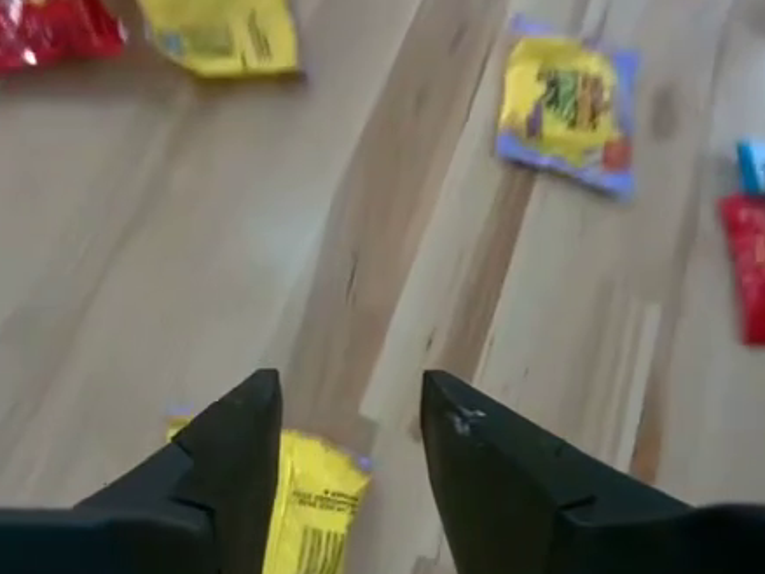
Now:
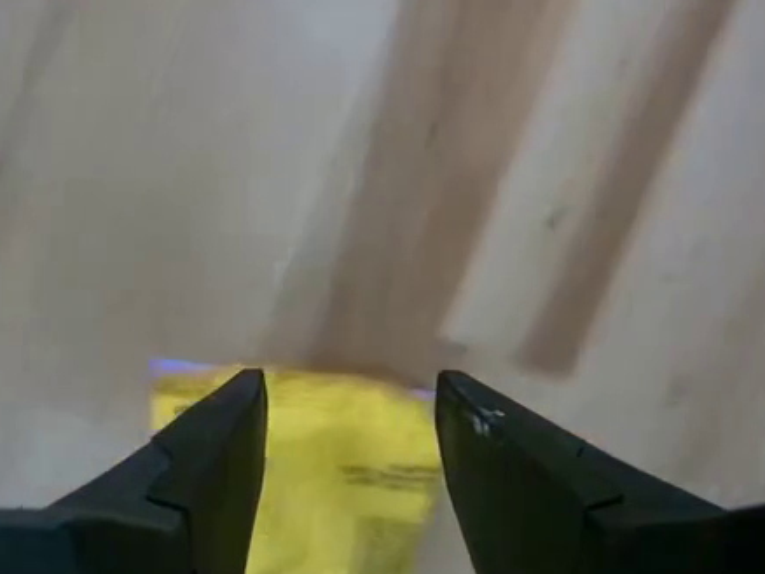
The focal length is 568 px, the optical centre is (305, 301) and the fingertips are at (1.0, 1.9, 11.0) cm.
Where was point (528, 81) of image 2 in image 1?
[405, 261]
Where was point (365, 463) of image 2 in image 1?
[309, 490]
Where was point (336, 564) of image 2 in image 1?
[287, 563]
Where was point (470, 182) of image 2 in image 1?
[373, 316]
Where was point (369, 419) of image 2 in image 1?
[312, 458]
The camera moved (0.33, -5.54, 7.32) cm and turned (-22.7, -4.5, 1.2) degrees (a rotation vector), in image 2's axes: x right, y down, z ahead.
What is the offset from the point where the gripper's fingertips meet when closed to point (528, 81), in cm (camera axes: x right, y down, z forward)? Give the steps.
In image 1: (405, 261)
Lens distortion: small
With the camera's turn undone = (405, 261) rotated by (22.7, 4.5, -1.2) degrees = (464, 9)
Parallax in y = 9 - 81 = -72 px
Pixels from centre = 9 - 301 = -292 px
Depth = (focal length * move down - pixels from centre * move ahead) / parallax = (568 * (-5.54) - (-292) * 7.32) / (-72) = (-3146.72 - (-2137.44)) / (-72) = -1009.28 / (-72) = 14.0 cm
Right of the camera = (x - centre x) * depth / focal length = (528 - 305) * 14.0 / 568 = 5.5 cm
Down from the camera = (y - centre y) * depth / focal length = (81 - 301) * 14.0 / 568 = -5.4 cm
Offset = (right, down, depth) - fingertips = (5.5, -5.4, 14.0) - (1.0, 1.9, 11.0) = (4.5, -7.3, 3.0) cm
Between the fingers? no
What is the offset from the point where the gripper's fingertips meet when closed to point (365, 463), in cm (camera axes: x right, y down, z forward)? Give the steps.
In image 1: (309, 490)
Lens distortion: small
With the camera's turn undone = (309, 490) rotated by (22.7, 4.5, -1.2) degrees = (354, 258)
Parallax in y = 258 - 463 = -205 px
Pixels from centre = 258 - 301 = -43 px
Depth = (focal length * move down - pixels from centre * move ahead) / parallax = (568 * (-5.54) - (-43) * 7.32) / (-205) = (-3146.72 - (-314.76)) / (-205) = -2831.96 / (-205) = 13.8 cm
Right of the camera = (x - centre x) * depth / focal length = (365 - 305) * 13.8 / 568 = 1.5 cm
Down from the camera = (y - centre y) * depth / focal length = (463 - 301) * 13.8 / 568 = 3.9 cm
Offset = (right, down, depth) - fingertips = (1.5, 3.9, 13.8) - (1.0, 1.9, 11.0) = (0.5, 2.0, 2.8) cm
Between the fingers? no
